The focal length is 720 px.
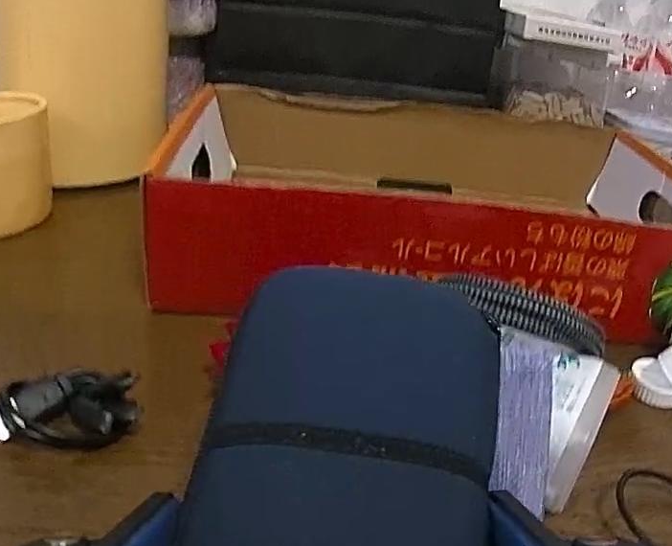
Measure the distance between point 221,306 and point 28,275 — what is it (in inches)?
4.88

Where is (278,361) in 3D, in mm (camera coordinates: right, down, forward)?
(-13, 20, 158)

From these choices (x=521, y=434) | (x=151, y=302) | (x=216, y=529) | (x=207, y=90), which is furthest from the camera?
(x=207, y=90)

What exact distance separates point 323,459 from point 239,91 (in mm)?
428

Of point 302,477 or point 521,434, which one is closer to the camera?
point 302,477

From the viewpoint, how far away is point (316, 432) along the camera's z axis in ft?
0.461

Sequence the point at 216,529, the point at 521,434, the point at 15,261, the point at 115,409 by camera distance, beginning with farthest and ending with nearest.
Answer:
the point at 15,261 > the point at 115,409 > the point at 521,434 > the point at 216,529

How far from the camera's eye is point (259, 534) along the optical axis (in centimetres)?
12.5

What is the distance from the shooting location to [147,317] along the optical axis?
0.346 metres

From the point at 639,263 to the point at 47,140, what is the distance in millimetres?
372

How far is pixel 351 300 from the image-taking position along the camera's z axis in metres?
0.175

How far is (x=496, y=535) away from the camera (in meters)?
0.131

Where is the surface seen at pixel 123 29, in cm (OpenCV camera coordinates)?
(-15.2, -17.8, 47.7)

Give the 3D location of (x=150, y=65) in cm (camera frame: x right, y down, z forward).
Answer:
(-13.9, -15.9, 51.2)

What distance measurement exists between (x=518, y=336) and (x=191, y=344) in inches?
6.24

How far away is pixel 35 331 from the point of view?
327 mm

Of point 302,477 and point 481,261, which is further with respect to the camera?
point 481,261

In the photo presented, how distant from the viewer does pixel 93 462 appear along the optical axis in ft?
0.816

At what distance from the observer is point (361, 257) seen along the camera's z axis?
336mm

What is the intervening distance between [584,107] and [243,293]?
0.456m

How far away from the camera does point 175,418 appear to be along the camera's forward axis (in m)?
0.278

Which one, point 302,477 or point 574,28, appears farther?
point 574,28
